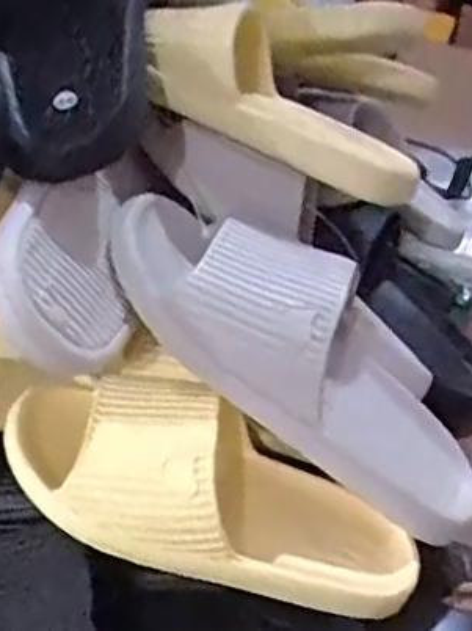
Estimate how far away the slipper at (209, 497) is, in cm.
50.0
